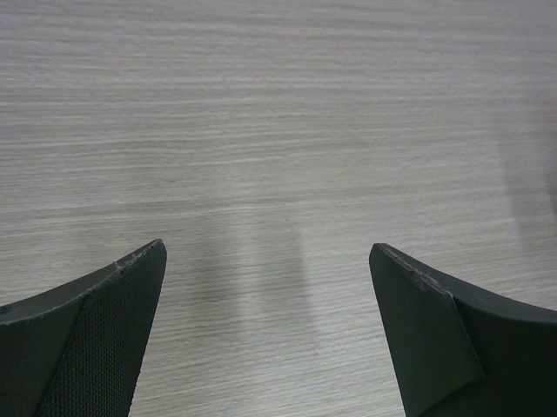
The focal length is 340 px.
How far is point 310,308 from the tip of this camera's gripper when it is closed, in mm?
113

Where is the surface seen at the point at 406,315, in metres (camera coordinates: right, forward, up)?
(0.042, 0.112, -0.035)

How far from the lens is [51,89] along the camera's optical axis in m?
0.243

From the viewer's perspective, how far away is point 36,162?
231mm

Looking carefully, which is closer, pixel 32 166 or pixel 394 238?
pixel 32 166

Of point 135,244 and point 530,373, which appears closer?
point 530,373

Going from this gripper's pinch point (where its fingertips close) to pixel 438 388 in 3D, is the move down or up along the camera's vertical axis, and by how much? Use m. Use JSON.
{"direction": "down", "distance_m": 0.030}

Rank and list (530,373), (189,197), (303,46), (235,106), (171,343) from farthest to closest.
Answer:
1. (303,46)
2. (235,106)
3. (189,197)
4. (171,343)
5. (530,373)

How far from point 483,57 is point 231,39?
9.60 inches

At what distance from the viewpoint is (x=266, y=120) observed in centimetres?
27.0

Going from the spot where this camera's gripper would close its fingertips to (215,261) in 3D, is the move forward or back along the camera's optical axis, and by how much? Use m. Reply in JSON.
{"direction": "forward", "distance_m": 0.091}

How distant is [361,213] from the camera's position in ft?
0.885

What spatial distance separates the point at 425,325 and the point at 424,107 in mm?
254

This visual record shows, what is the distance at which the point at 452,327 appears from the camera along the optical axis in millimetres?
85

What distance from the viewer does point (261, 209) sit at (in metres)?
0.255

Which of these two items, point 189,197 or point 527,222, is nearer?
point 189,197

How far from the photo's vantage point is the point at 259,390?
228 mm

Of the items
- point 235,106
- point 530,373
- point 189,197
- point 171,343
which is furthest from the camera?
point 235,106

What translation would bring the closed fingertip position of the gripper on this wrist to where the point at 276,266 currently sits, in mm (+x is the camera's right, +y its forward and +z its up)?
(1, 99, -22)

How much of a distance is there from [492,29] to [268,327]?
35.9 cm

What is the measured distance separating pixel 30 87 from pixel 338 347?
28.8 cm

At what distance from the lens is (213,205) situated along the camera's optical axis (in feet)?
0.814

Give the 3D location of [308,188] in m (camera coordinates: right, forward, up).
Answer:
(0.023, 0.265, 0.017)

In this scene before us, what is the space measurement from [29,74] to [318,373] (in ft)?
0.969

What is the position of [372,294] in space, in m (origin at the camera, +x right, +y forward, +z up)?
(0.071, 0.257, -0.063)

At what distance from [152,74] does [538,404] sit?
11.11 inches

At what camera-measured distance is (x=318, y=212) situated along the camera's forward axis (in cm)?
26.3
